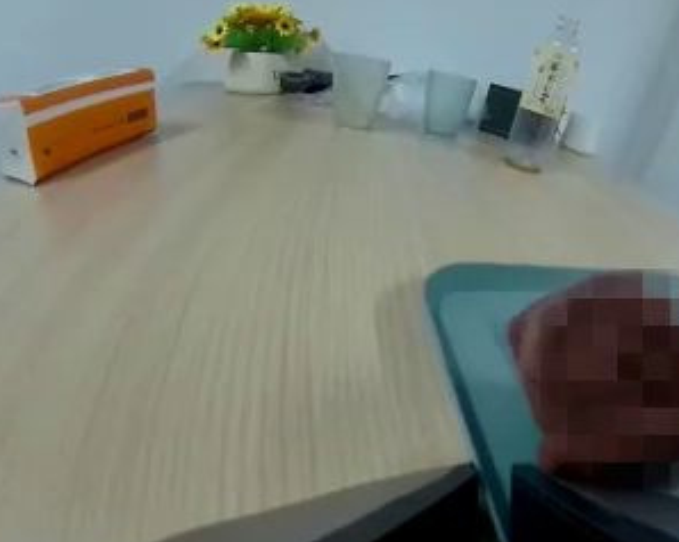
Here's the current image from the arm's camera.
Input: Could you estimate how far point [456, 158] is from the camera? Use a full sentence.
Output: The depth of point [456, 158] is 43.6 centimeters.
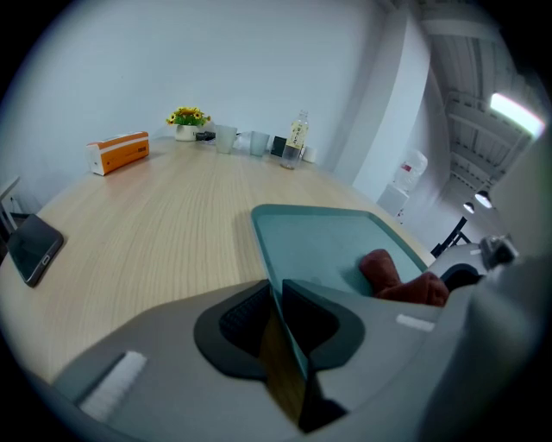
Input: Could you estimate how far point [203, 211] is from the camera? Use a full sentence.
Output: The depth of point [203, 211] is 17.0 centimeters.
